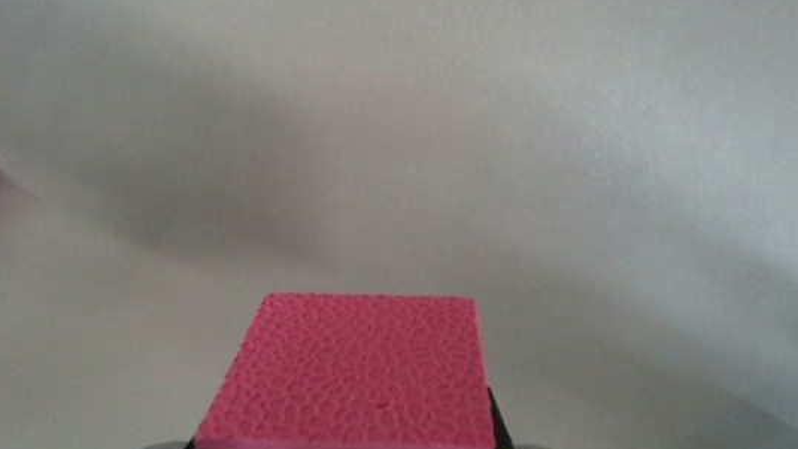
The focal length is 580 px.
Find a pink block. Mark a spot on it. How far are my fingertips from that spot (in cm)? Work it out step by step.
Where the fingertips would meet: pixel (360, 433), depth: about 16.4 cm
Pink block: pixel (343, 440), depth: about 11.0 cm
Ahead = object depth - fingertip depth = 11.0 - 16.4 = -5.4 cm
Right of the fingertips: about 0.0 cm
Down from the fingertips: about -1.9 cm
Total distance = sqrt(ahead^2 + right^2 + down^2) = sqrt((-5.4)^2 + 0.0^2 + (-1.9)^2) = 5.7 cm
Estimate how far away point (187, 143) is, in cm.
26.5
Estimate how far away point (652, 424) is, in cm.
33.4
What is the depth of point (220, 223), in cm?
27.9
